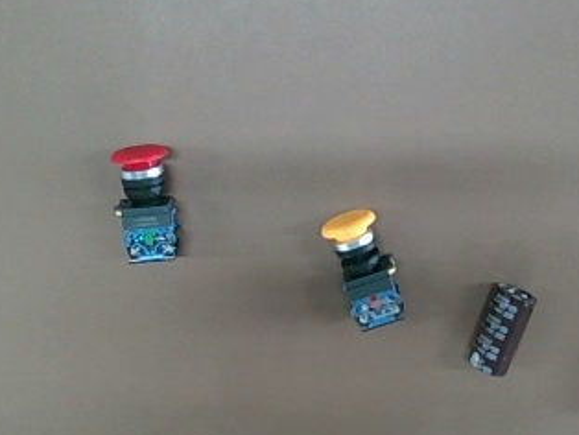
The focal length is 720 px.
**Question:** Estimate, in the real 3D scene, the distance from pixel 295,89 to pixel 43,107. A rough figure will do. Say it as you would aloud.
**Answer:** eighteen centimetres

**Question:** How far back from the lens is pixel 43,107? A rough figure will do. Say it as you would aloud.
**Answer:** fifty centimetres

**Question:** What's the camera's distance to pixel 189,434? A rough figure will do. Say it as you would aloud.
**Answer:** fifty-six centimetres

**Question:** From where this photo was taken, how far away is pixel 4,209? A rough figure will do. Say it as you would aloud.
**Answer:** fifty-two centimetres

